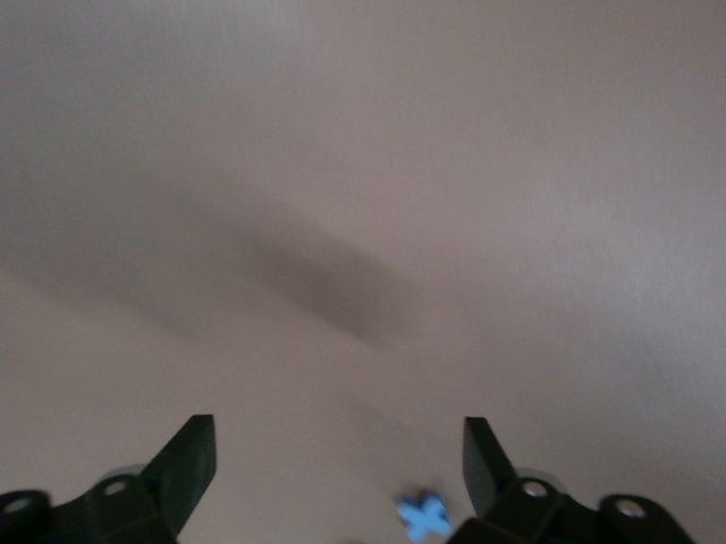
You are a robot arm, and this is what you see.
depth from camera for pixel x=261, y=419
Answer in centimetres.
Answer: 23.8 centimetres
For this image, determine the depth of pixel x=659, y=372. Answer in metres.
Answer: 0.219 metres
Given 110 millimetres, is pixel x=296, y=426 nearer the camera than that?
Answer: no
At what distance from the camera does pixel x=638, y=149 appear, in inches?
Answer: 7.5 inches
